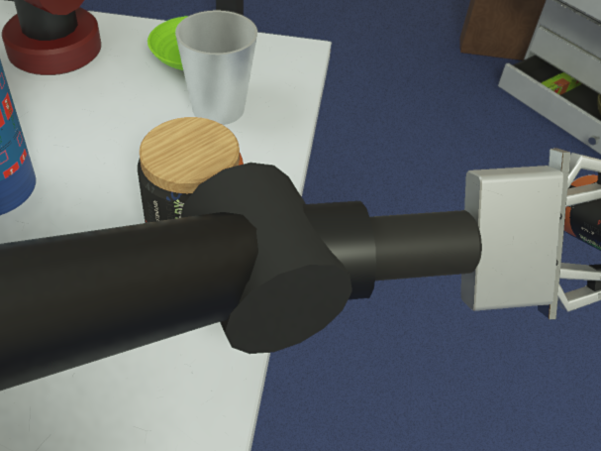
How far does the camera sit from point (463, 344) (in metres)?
1.46

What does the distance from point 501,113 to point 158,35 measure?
57.67 inches

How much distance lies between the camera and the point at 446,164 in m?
1.85

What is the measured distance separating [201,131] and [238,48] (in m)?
0.20

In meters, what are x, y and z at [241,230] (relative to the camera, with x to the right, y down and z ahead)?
(-0.036, 0.003, 0.395)

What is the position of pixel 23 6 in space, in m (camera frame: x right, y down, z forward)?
(-0.312, -0.247, 0.715)

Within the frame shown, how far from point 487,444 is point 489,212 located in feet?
3.24

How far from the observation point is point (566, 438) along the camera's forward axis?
1.33 meters

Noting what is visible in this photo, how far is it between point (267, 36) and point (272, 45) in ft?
0.07

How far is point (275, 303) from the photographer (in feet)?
1.32

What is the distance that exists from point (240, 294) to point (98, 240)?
94 millimetres

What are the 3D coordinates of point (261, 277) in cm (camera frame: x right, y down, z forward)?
(-2.3, 3.0, 38.6)

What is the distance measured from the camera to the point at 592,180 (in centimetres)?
52.6

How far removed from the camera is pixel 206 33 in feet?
2.30

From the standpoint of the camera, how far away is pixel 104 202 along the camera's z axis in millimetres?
628

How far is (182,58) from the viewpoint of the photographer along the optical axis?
665mm

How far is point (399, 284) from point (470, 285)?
1.09 m

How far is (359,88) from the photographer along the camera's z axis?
206.5 cm
